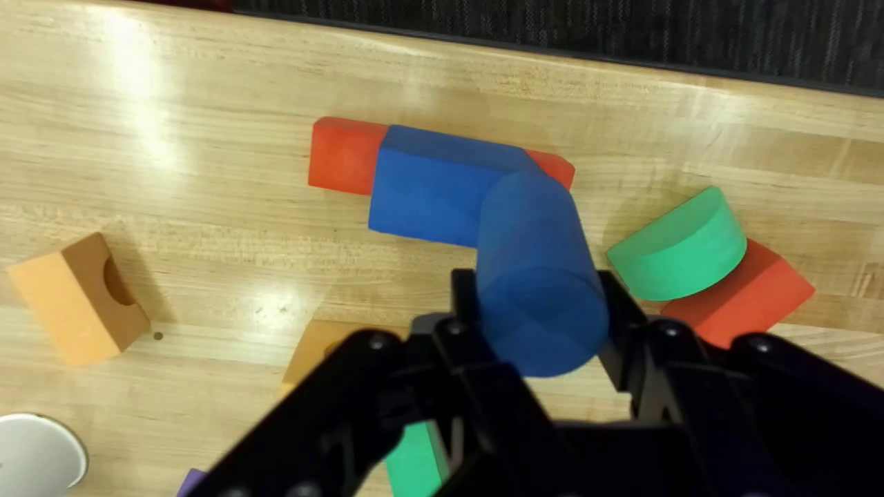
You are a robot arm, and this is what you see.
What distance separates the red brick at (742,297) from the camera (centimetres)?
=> ~31 centimetres.
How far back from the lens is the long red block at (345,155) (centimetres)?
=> ~28 centimetres.
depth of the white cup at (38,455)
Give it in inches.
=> ~15 inches.
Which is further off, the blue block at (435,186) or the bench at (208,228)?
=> The bench.
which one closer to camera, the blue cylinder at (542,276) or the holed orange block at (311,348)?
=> The blue cylinder.
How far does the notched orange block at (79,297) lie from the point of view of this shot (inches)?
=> ~12 inches.
